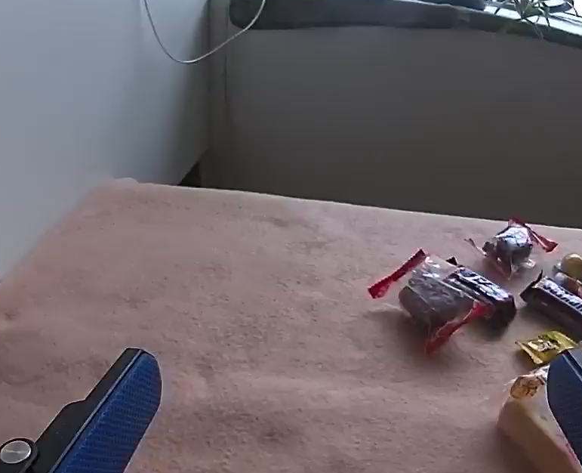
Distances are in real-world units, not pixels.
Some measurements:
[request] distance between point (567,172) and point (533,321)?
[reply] 26.3 inches
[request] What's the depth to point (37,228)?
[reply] 16.7 inches
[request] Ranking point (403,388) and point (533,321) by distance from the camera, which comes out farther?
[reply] point (533,321)
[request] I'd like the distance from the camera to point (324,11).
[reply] 30.2 inches
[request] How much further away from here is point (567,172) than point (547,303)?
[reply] 20.0 inches
